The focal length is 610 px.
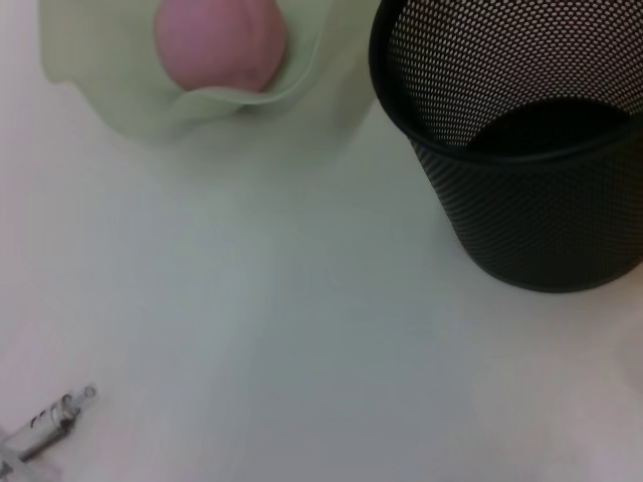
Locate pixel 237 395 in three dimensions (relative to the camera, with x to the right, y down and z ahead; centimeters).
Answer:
(-3.8, 6.4, 25.5)

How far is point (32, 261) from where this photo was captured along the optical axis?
33.1 centimetres

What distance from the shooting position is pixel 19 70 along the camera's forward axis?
408mm

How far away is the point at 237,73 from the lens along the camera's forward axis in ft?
0.95

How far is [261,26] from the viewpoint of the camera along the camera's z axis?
0.29 metres

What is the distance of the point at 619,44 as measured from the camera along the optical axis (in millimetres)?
205

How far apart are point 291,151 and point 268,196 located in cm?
2.5

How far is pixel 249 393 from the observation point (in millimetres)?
253

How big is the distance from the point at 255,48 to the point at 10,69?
0.721ft

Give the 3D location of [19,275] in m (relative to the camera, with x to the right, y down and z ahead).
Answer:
(-0.166, 0.018, 0.331)

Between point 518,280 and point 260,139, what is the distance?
14.9cm

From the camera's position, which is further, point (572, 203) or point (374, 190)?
point (374, 190)

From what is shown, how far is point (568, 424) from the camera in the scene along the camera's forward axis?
0.673 ft

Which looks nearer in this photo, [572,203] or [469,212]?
[572,203]

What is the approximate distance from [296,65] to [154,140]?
8.9cm

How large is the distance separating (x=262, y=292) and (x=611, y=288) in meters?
0.14

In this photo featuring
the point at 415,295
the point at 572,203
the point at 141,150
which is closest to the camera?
the point at 572,203

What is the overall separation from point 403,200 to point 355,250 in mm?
30

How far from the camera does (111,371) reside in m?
0.28

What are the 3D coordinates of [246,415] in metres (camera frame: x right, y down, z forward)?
(-0.033, 0.071, 0.250)

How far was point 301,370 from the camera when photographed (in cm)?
24.8

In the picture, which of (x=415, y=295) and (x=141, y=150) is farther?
(x=141, y=150)

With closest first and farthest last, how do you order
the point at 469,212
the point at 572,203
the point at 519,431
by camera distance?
the point at 572,203 → the point at 469,212 → the point at 519,431
